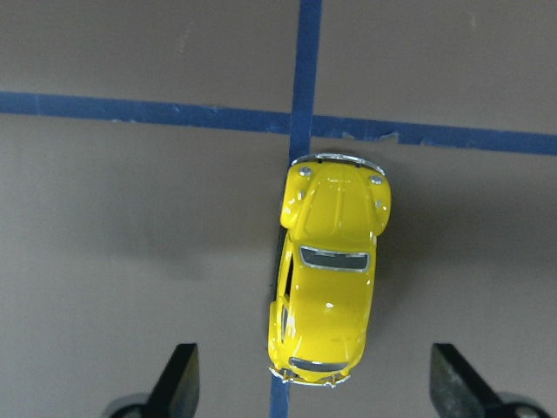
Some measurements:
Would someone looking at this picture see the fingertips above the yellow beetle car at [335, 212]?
No.
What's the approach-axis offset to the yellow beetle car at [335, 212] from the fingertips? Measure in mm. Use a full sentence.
Measured along the approach axis, the fingertips are short of the yellow beetle car by 10 millimetres.
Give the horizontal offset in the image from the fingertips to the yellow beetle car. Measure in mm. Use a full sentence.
The left-right offset of the yellow beetle car with respect to the end effector is 10 millimetres to the right.
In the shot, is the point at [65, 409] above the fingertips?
No.
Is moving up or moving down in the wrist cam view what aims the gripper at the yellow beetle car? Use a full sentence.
In the camera picture, the jaws need to travel toward the yellow beetle car by going up.
